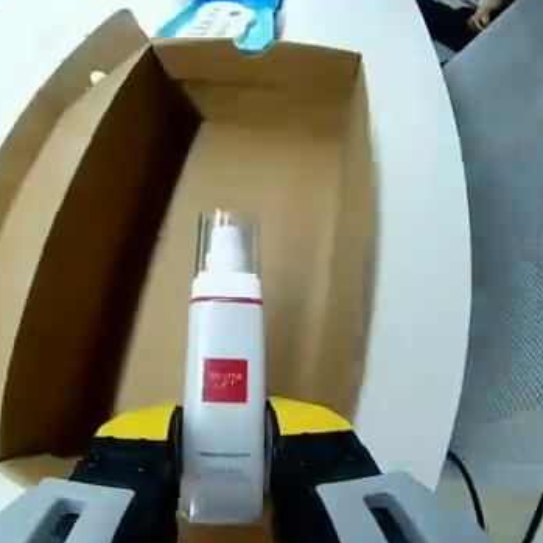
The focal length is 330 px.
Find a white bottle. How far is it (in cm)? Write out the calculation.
Location: (224, 353)
Opposite edges: (187, 366), (263, 368)
Span in the image = √((263 − 187)² + (368 − 366)²) = 76 px
Actual span ≈ 2.6 cm
Distance = focal length × actual span / span in the image = 330 × 2.6 / 76 = 11.3 cm
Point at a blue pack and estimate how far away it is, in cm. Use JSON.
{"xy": [238, 3], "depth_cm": 30.8}
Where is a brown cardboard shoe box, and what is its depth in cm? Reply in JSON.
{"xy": [55, 327], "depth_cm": 16.5}
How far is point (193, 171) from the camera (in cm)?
25.9
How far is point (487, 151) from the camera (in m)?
0.233
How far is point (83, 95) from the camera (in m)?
0.263
